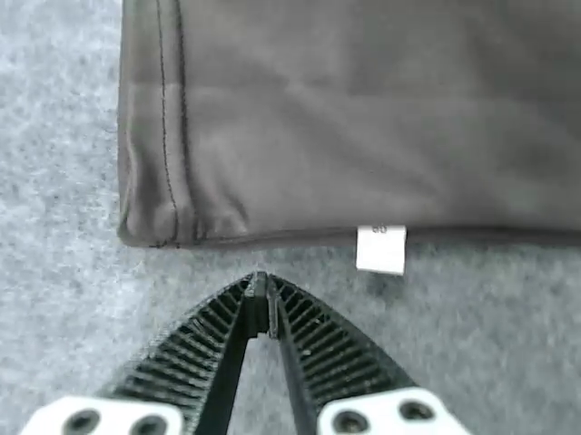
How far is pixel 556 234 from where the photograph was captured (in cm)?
13.9

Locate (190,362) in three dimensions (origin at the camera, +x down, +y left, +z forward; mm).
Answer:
(32, 20, 90)

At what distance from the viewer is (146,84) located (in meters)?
0.145

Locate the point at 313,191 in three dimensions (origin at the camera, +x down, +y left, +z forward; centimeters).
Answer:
(-0.8, -1.1, 14.1)

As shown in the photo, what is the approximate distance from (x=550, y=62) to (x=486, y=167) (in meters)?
0.045

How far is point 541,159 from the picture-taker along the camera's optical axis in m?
0.142

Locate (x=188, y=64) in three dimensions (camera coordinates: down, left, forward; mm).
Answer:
(-53, 33, 146)

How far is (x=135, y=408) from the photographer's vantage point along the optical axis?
73 millimetres

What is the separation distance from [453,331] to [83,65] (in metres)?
0.156

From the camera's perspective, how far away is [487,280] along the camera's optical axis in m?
0.138

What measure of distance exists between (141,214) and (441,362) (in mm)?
109

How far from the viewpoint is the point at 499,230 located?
5.49 inches

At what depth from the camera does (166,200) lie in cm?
13.7

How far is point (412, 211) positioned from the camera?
14.0 cm

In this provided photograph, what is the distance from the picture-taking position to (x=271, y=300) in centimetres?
11.7

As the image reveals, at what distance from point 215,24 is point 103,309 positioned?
0.348 feet

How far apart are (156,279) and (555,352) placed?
13.3cm

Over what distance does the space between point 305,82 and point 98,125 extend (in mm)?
74
